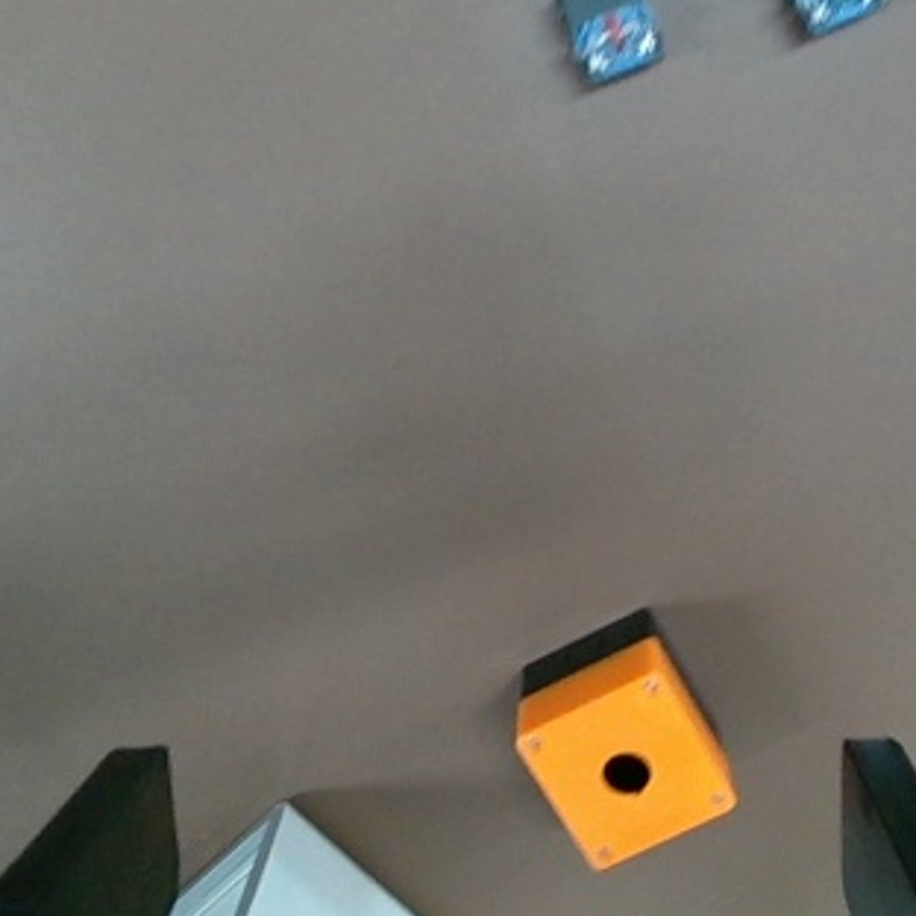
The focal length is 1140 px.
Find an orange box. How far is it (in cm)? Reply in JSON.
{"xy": [618, 741], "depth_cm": 49.9}
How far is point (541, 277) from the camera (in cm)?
51.1
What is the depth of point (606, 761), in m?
0.50
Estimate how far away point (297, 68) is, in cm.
48.8
